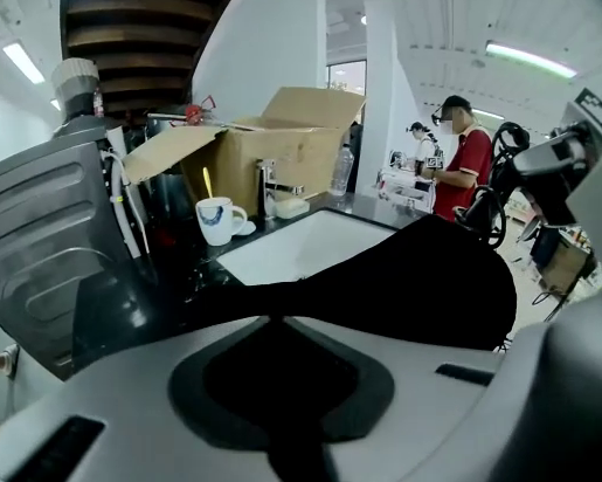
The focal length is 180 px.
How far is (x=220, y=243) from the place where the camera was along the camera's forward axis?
0.373 m

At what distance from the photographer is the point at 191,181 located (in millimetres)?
642

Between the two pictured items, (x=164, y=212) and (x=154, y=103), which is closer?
(x=164, y=212)

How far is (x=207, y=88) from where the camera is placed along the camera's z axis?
134.9 centimetres

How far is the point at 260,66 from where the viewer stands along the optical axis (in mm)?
915

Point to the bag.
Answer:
(414,280)

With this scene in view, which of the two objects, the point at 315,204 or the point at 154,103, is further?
the point at 154,103

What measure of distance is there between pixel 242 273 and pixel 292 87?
1141 millimetres

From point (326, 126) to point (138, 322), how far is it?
0.941 meters

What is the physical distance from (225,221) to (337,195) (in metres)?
0.565

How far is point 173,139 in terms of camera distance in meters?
0.387

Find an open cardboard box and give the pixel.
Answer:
(276,158)

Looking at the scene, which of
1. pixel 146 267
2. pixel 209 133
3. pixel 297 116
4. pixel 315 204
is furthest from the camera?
pixel 297 116

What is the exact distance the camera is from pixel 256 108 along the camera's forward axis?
1.097 meters

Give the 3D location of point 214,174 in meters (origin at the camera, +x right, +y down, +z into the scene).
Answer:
(-0.262, -0.201, 0.476)

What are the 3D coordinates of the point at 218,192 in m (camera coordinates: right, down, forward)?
(-0.262, -0.153, 0.507)

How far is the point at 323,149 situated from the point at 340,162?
129 millimetres

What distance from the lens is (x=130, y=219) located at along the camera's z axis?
36.3 centimetres

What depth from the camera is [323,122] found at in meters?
0.755
